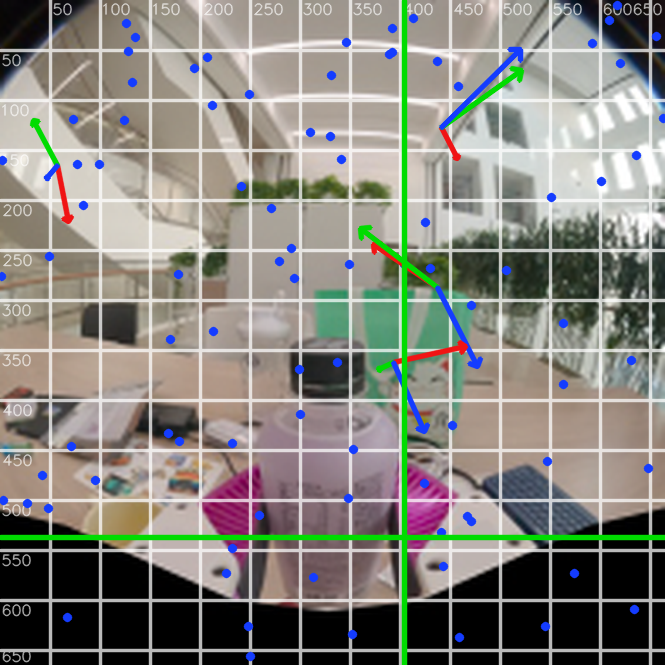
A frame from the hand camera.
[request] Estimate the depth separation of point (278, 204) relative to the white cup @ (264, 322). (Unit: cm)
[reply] 229
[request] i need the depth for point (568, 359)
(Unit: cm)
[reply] 230
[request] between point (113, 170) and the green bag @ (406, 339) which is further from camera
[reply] point (113, 170)
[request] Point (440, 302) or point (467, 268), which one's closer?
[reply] point (440, 302)
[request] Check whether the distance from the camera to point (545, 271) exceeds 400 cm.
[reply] No.
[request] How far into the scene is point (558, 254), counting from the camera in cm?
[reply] 223
